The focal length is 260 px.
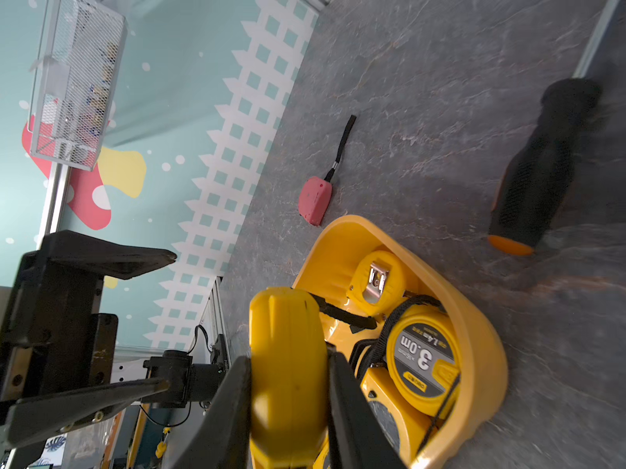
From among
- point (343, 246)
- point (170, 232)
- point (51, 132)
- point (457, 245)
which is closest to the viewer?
point (457, 245)

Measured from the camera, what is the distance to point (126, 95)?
1.705ft

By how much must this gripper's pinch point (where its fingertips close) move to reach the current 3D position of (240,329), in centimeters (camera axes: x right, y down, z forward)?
(-14.2, 13.3, 43.5)

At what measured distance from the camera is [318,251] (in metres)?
0.261

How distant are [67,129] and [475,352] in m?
0.600

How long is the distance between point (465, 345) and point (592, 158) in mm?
128

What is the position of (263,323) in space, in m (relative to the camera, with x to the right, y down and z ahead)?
(-0.018, 0.029, 0.091)

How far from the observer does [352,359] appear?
0.246 metres

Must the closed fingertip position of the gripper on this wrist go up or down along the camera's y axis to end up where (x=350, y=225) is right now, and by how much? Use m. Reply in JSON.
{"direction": "up", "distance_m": 0.055}

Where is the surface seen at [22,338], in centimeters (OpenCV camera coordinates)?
(-17.7, 6.0, 14.4)

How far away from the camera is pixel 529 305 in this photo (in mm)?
172

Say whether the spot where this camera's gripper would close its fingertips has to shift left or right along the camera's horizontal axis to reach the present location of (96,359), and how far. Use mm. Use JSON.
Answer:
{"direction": "left", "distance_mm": 156}

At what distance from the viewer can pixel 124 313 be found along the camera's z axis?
698mm

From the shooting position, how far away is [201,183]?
65.4 cm

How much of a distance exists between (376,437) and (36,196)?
2.571ft

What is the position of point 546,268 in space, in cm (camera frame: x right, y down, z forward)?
(13.6, 1.9, 16.9)

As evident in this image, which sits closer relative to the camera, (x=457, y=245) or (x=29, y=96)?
(x=457, y=245)

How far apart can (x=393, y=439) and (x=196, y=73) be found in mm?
676

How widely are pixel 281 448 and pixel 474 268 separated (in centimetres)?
17.8

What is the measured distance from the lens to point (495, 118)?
21.3 centimetres

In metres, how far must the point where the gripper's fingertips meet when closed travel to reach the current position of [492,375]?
0.112

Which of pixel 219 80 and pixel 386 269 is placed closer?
pixel 386 269

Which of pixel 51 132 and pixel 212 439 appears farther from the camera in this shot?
pixel 51 132

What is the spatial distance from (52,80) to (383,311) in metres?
0.559

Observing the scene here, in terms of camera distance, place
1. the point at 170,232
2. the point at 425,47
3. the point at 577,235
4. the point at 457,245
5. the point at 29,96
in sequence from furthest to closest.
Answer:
the point at 170,232 → the point at 29,96 → the point at 425,47 → the point at 457,245 → the point at 577,235

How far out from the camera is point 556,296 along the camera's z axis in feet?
0.536

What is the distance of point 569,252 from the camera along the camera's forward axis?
0.536ft
